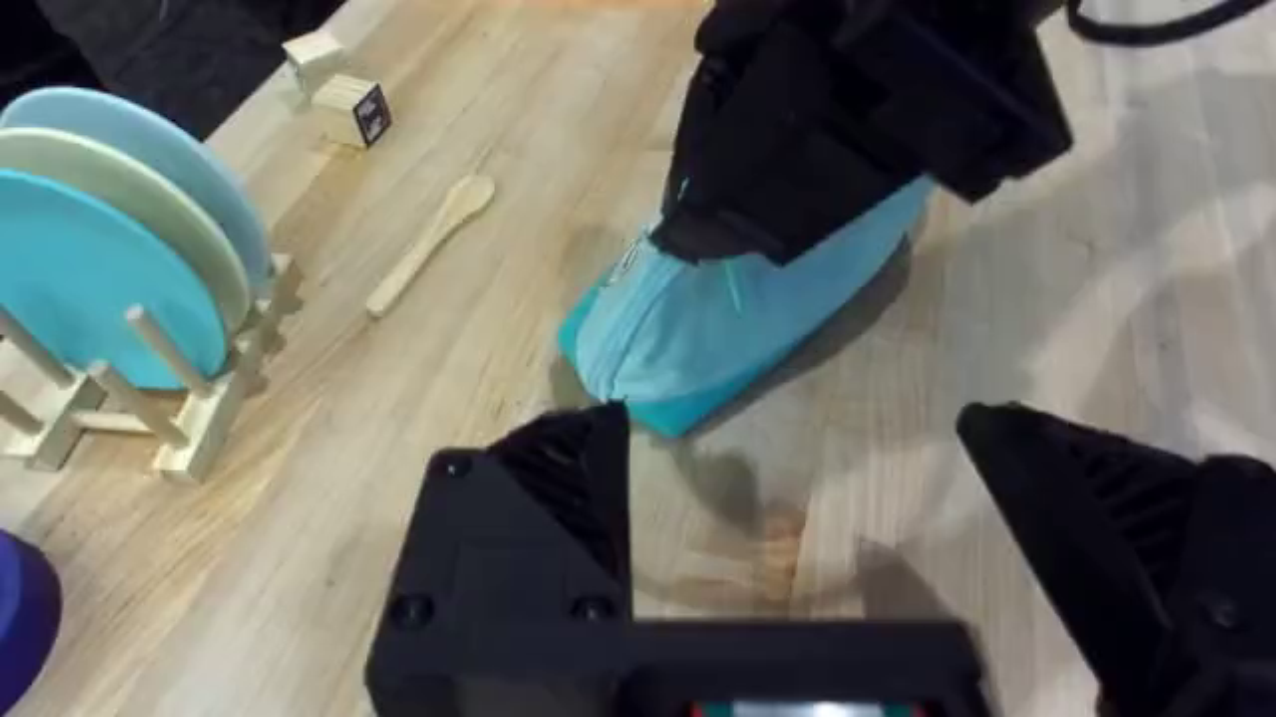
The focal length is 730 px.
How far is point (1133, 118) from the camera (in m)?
0.455
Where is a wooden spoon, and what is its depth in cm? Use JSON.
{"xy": [471, 196], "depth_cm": 41.9}
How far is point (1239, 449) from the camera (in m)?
0.321
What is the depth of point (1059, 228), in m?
0.402
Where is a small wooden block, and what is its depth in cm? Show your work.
Pixel: (351, 106)
Endpoints: (337, 77), (369, 145)
Apparent size = sqrt((369 - 337)^2 + (145 - 77)^2) = 75 px
True size: about 4.4 cm
Distance = focal length * true size / apparent size = 730 * 4.4 / 75 = 42.8 cm
